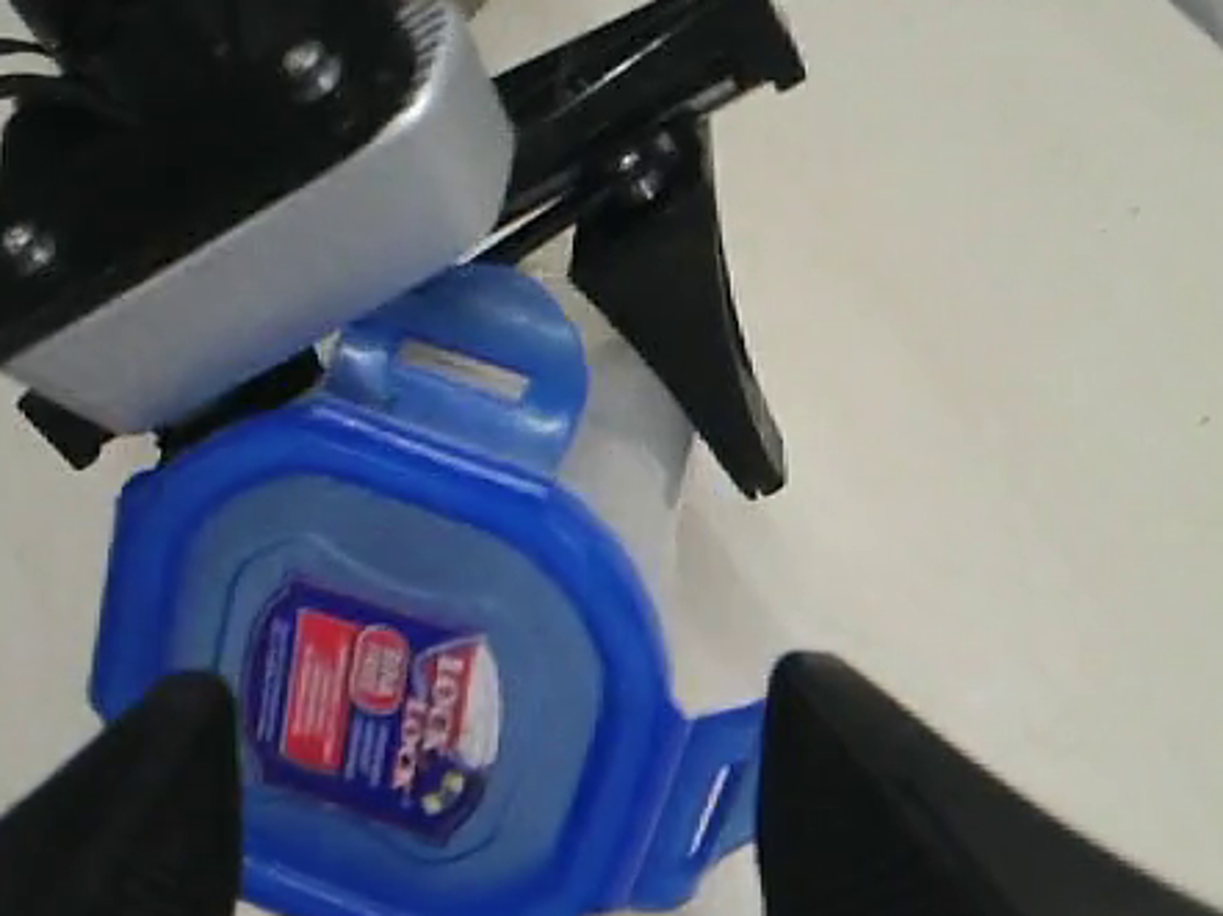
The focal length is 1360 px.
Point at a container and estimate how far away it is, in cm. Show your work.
Position in the image: (413, 560)
Endpoints: (284, 411), (629, 906)
Apparent size = sqrt((629 - 284)^2 + (906 - 411)^2) = 603 px
Physical size: about 8.2 cm
Distance from the camera = focal length * physical size / apparent size = 1360 * 8.2 / 603 = 18.5 cm
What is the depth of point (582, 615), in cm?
17.6
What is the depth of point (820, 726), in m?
0.10
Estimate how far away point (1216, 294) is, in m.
0.41
